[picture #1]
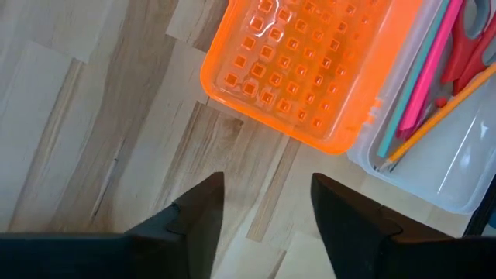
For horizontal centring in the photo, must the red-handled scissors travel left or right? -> left
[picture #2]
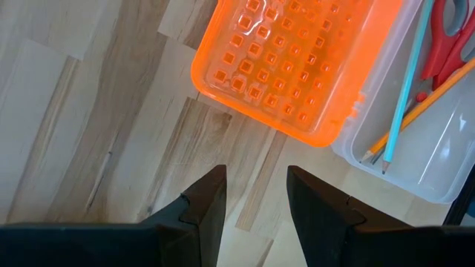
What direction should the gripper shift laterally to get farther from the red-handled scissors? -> left
